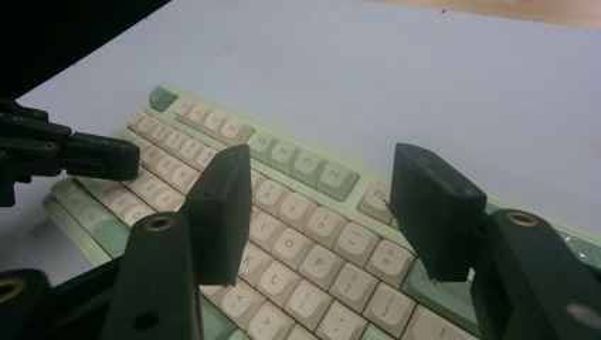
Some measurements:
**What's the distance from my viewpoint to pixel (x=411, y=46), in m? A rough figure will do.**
0.29

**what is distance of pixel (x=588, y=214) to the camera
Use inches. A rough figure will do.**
7

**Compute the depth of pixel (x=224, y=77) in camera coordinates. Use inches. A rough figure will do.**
13

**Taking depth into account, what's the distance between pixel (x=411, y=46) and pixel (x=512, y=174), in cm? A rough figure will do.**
16

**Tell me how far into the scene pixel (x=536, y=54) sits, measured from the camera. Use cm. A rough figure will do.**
25

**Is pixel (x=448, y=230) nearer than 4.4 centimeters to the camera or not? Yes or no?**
no

